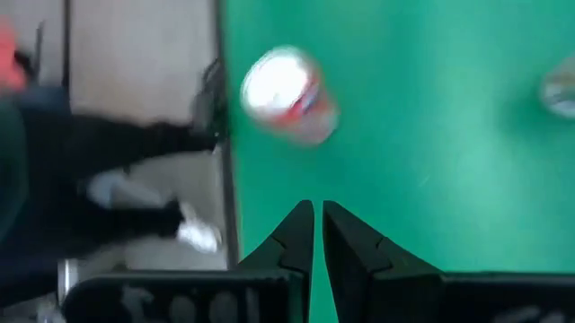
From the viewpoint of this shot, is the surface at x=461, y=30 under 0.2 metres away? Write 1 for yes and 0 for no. 0
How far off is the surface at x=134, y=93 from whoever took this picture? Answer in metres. 1.754 metres
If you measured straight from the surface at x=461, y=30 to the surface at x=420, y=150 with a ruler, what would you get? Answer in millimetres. 144 millimetres
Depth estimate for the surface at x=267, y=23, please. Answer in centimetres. 41.4 centimetres
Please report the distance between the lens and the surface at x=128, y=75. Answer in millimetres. 1799 millimetres
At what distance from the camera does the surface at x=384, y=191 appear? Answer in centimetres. 33.0 centimetres
